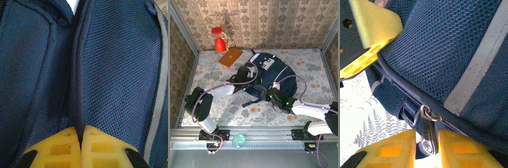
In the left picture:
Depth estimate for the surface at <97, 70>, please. 10.6 cm
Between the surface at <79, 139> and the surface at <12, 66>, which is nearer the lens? The surface at <79, 139>
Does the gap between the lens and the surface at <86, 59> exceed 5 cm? Yes
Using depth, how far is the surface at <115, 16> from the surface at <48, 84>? 8.5 cm
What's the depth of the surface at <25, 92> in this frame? 10.9 cm
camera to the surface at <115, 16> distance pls 12.2 cm
